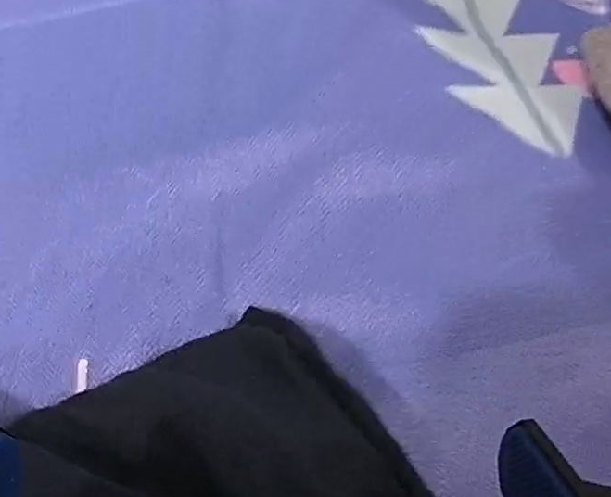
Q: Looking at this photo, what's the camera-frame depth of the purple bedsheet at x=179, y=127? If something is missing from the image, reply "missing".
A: Around 26.9 centimeters.
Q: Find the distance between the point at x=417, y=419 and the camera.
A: Looks like 18.3 centimeters.
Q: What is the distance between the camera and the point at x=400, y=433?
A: It's about 18.0 centimeters away.
